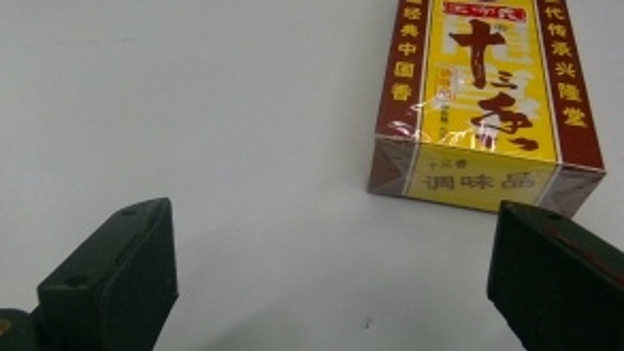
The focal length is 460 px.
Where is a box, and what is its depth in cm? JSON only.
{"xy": [486, 137], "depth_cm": 12.2}
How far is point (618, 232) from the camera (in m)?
0.131
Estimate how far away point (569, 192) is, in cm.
12.1
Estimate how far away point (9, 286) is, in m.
0.124
